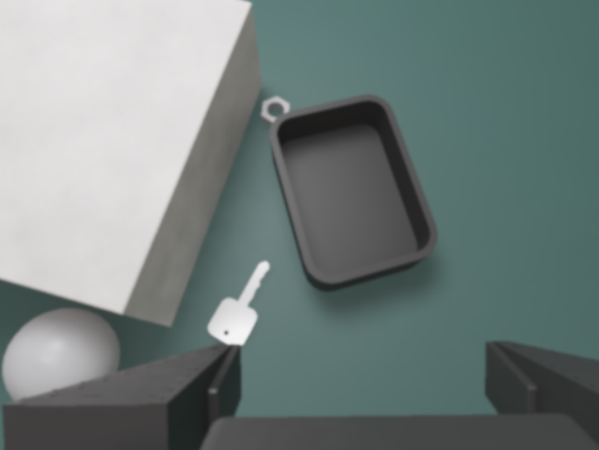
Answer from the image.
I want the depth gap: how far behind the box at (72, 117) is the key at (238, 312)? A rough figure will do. 0.06 m
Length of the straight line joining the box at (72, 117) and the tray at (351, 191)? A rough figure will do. 0.18 m
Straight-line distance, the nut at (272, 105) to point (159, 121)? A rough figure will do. 0.11 m
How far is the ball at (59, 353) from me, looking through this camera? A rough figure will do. 0.25 m
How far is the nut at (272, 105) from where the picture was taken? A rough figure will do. 0.35 m
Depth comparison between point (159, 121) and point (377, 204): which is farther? point (377, 204)
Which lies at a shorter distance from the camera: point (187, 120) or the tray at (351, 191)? point (187, 120)
